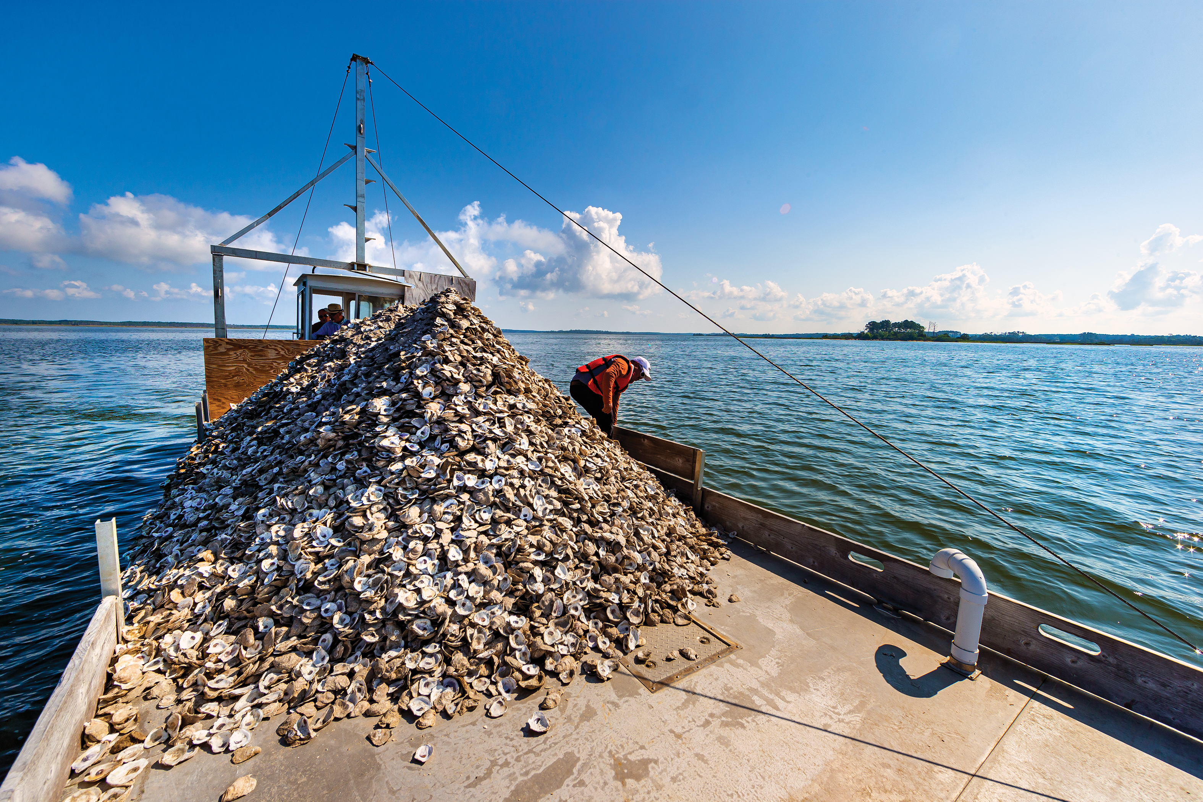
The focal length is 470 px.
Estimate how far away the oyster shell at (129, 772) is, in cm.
255.9
